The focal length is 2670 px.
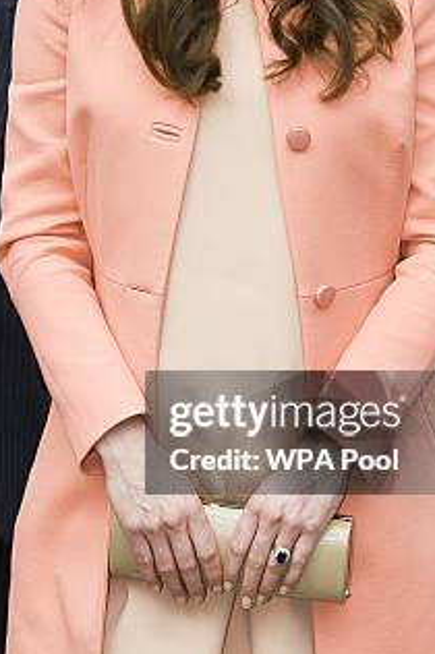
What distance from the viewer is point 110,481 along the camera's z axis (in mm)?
3381

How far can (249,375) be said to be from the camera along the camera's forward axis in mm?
3439

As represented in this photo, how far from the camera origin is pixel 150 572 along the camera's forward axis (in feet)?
11.1

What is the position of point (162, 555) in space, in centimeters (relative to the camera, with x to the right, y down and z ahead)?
(-7, 29, 336)

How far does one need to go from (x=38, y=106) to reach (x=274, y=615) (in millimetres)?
736

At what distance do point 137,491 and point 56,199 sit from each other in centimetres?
43

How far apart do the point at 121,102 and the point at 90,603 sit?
0.65 meters

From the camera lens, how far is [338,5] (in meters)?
3.48

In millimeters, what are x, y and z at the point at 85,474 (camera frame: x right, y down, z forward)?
(-171, 192, 3479)

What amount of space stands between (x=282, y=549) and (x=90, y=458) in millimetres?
275

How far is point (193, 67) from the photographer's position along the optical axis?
344 centimetres

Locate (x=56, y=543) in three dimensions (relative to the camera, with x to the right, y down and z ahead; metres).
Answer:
(-0.21, 0.28, 3.52)

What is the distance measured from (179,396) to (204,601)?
0.87 feet

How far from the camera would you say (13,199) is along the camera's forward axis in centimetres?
355

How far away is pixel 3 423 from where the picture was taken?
446 cm

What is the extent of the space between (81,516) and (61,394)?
0.58 ft

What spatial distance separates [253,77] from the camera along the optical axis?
3.47 meters

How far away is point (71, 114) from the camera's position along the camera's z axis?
11.4 feet
